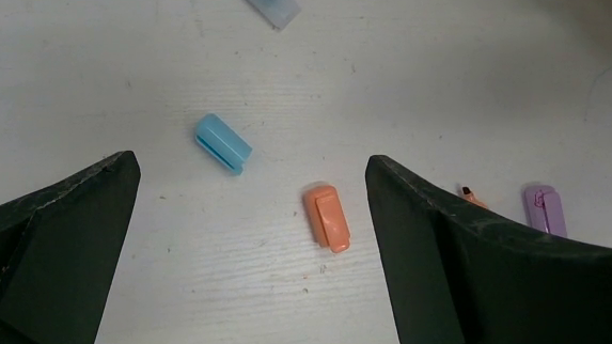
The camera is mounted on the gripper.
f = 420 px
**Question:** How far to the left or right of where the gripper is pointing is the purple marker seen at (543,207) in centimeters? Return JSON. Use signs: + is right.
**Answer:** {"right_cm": 22.6}

